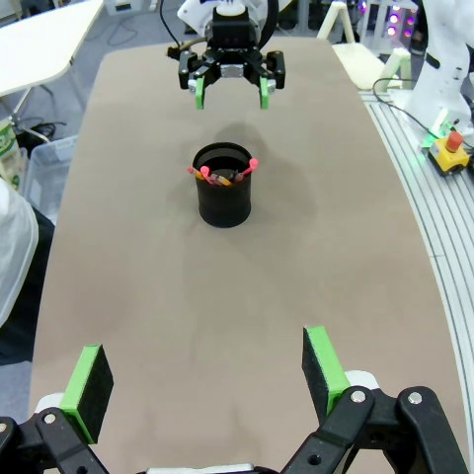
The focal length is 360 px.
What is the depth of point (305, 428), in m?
0.388
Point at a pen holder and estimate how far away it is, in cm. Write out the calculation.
Pixel: (224, 204)
Endpoints: (222, 142), (222, 227)
Size in the image = 227 - 142 = 85 px
True size ~ 12.5 cm
Distance = focal length * true size / size in the image = 360 * 12.5 / 85 = 52.9 cm
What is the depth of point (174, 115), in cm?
68.3
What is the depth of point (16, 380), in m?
1.352
